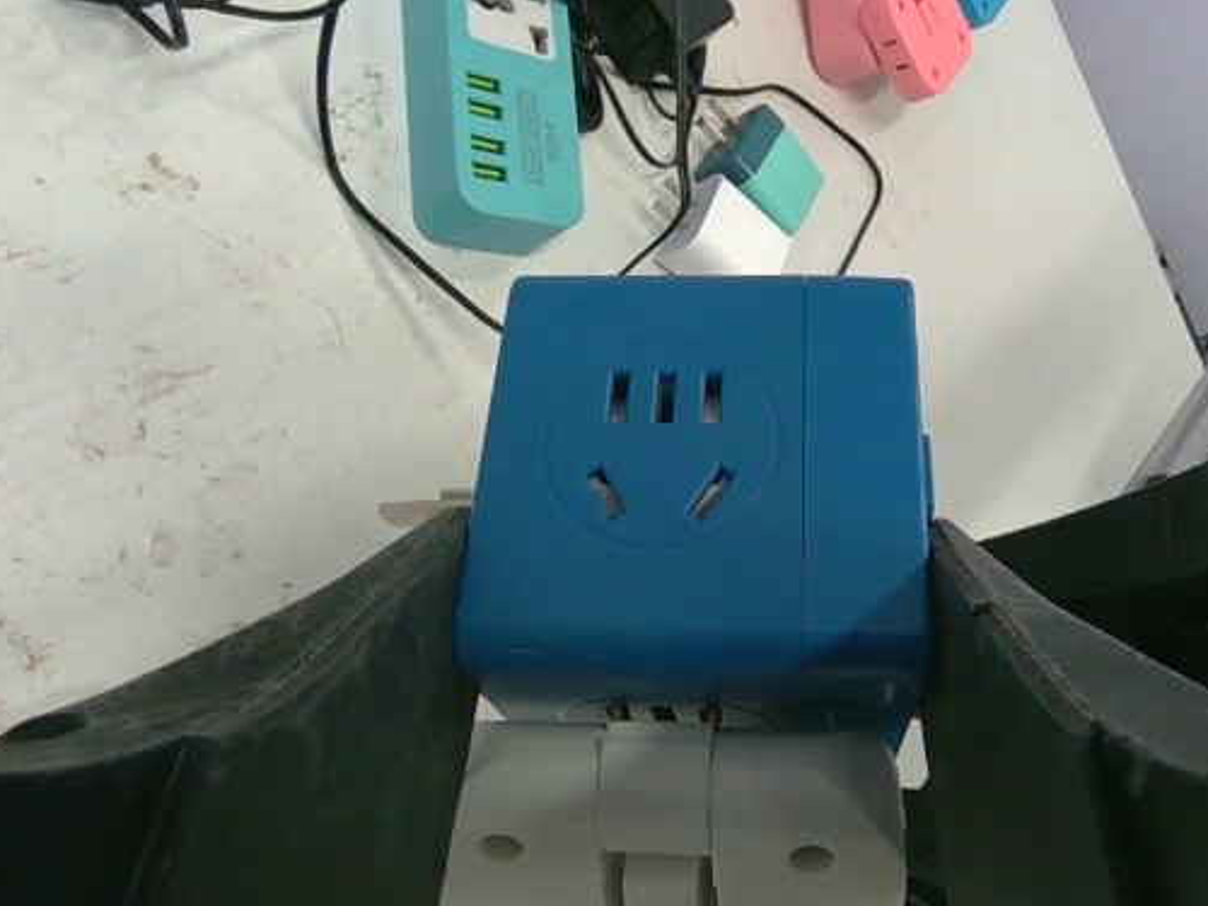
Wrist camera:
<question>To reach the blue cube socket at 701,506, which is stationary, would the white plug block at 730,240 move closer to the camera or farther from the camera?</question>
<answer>closer</answer>
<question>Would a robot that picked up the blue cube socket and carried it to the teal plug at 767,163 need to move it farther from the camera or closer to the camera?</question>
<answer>farther</answer>
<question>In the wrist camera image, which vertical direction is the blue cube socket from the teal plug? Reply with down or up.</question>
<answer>down</answer>
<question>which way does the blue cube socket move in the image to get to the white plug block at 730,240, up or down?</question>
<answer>up</answer>
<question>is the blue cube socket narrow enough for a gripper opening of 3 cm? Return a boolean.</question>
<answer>false</answer>
